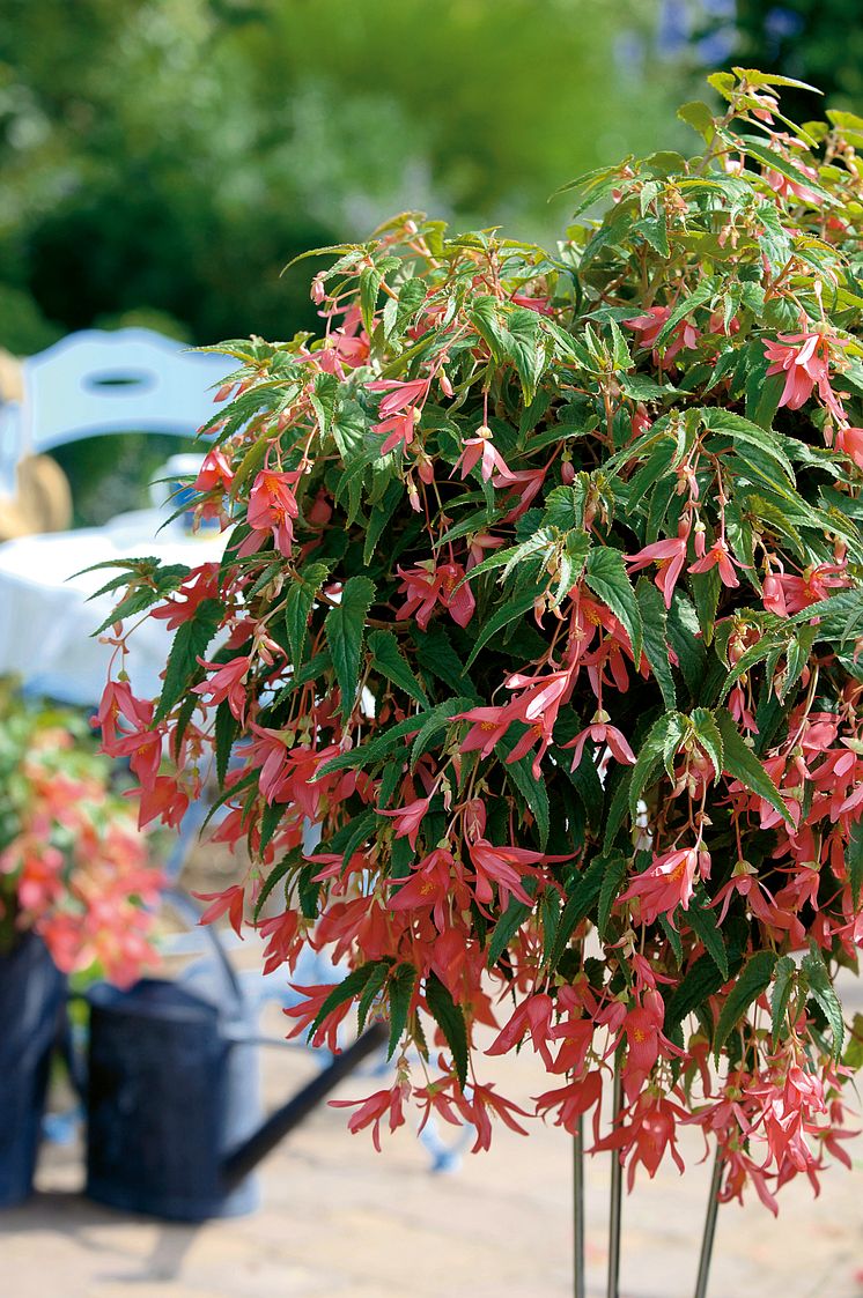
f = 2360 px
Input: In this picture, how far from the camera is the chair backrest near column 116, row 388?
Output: 3.54 m
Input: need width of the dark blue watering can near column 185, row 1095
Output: 0.25 m
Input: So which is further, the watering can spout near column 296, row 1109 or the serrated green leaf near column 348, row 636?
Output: The watering can spout
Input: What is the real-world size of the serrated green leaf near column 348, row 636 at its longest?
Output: 0.10 m
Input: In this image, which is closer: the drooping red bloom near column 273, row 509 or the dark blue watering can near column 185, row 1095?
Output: The drooping red bloom
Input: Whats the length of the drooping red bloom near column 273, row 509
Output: 0.06 m
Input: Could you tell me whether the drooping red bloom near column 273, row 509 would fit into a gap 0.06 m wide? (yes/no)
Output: Yes
